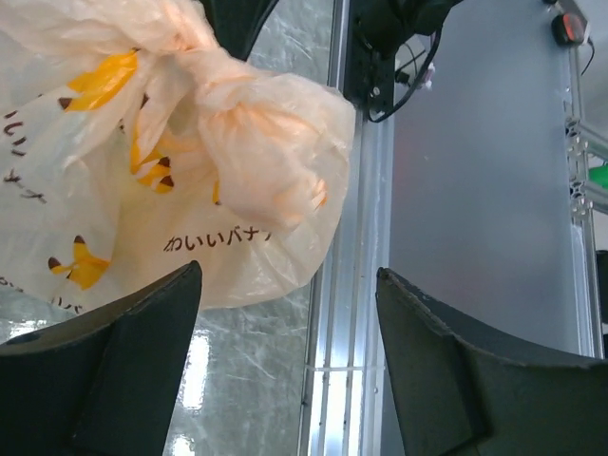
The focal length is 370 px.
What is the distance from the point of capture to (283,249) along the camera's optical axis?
212 mm

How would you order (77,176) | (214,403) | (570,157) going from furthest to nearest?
(570,157) > (214,403) > (77,176)

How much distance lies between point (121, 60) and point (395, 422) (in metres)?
0.422

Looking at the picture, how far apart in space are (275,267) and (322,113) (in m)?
0.095

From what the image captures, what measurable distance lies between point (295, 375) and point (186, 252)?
207mm

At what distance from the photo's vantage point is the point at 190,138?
18.2 cm

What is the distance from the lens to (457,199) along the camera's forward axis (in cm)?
51.1

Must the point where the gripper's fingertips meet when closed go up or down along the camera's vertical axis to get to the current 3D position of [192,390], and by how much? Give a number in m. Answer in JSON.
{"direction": "down", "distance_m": 0.119}

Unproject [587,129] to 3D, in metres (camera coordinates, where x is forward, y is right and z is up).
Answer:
(0.695, 0.539, 0.191)

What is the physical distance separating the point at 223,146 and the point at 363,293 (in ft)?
1.012

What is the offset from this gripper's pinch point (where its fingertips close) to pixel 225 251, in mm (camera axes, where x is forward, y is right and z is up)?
(61, -38, 6)

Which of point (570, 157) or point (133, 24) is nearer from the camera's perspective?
point (133, 24)

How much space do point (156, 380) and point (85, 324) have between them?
0.031 metres

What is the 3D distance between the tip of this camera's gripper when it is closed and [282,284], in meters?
0.071

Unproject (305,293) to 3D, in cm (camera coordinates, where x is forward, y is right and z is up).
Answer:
(38.1, 0.3, -6.4)

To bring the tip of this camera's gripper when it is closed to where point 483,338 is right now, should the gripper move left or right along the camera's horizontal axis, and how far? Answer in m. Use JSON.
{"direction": "right", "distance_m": 0.044}

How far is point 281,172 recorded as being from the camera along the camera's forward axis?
0.136 meters

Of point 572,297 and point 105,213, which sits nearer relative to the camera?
point 105,213

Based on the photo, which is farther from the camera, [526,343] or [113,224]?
[113,224]

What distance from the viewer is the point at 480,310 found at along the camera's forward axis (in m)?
0.503

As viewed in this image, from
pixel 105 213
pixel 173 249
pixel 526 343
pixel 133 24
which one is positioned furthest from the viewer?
pixel 173 249

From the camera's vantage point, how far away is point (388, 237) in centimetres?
44.2

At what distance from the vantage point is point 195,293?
0.468 feet

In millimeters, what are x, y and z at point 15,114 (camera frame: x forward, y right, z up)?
(165, -129, 52)

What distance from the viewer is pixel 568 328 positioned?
1.968ft

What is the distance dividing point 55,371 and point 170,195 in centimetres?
14.4

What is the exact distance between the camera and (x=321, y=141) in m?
0.156
